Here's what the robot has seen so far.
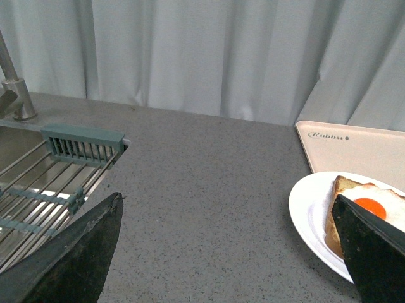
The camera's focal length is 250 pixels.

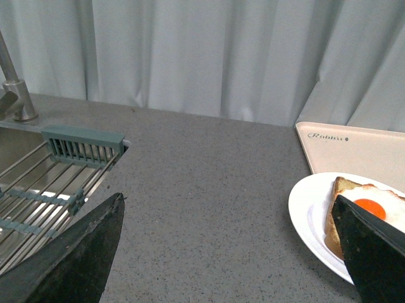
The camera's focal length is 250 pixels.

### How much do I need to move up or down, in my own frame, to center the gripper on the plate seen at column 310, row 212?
Down by 20.4 centimetres

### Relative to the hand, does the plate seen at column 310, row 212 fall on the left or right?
Right

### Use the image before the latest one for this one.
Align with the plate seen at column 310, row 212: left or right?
Right

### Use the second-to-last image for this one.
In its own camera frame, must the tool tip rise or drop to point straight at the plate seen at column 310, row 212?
Down

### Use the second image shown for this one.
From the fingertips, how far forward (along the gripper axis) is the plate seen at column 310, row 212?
Approx. 21.7 centimetres

